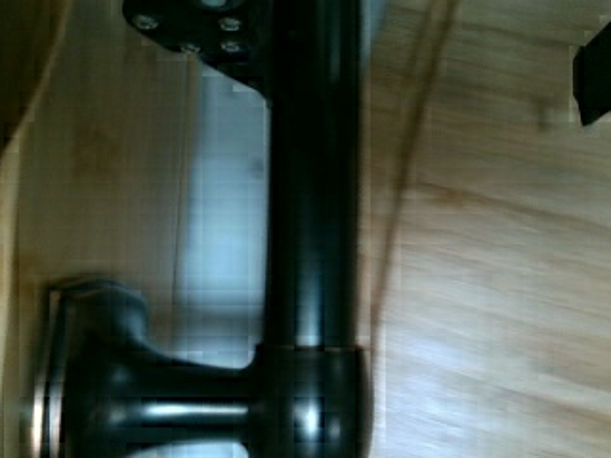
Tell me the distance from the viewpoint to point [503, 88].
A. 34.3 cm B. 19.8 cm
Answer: B
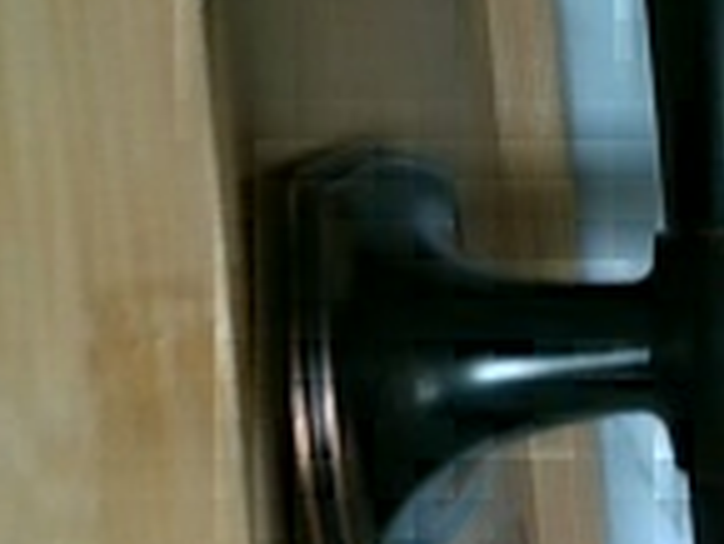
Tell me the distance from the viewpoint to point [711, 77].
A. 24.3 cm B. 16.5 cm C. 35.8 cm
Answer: B
